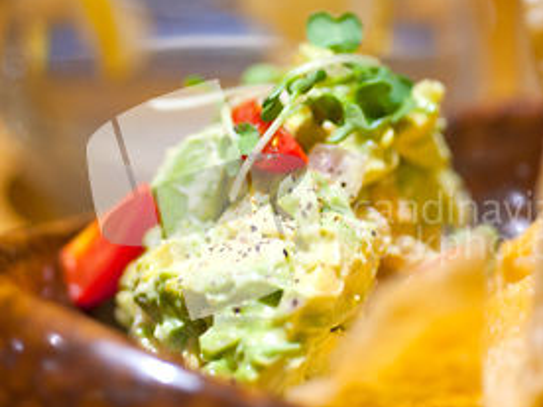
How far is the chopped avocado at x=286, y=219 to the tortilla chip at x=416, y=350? 5.0 cm.
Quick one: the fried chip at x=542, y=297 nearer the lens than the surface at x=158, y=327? Yep.
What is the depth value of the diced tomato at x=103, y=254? 30.6 cm.
